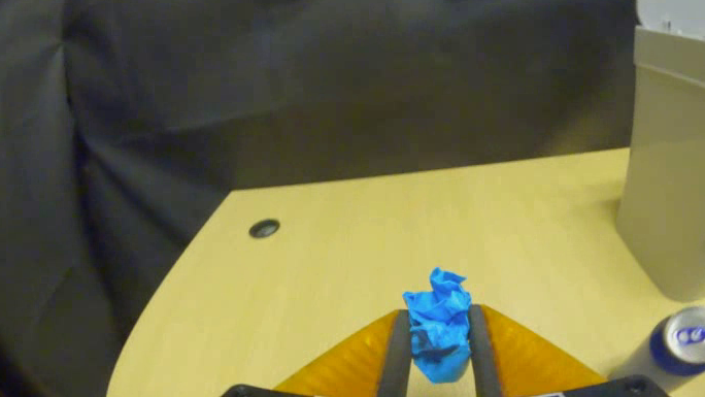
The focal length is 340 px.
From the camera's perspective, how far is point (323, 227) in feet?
1.53

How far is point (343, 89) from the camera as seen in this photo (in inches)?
18.32

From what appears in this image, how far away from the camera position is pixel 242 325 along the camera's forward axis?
344 mm

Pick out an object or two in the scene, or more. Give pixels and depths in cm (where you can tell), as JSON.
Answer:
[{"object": "desktop", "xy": [353, 242], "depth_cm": 42.4}, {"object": "pop can", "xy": [682, 340]}, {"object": "crumpled paper", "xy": [438, 326]}]

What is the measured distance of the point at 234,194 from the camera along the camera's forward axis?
630mm

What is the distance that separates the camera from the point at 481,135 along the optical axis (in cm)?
47.9

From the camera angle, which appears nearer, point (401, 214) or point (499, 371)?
point (499, 371)

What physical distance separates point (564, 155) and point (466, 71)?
0.24 meters

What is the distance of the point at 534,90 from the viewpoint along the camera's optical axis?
1.363 ft

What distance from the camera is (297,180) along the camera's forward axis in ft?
1.91

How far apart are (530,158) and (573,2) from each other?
0.31m

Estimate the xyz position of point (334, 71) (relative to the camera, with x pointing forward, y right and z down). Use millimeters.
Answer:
(450, -34, -207)

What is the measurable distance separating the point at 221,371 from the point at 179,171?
18.04 inches

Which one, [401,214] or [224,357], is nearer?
[224,357]

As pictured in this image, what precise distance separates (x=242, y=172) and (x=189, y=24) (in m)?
0.32

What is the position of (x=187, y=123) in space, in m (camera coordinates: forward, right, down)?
(0.539, -0.313, -0.142)

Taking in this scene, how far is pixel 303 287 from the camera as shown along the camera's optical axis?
14.83 inches

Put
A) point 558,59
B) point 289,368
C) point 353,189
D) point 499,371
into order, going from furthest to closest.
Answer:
point 353,189, point 558,59, point 289,368, point 499,371
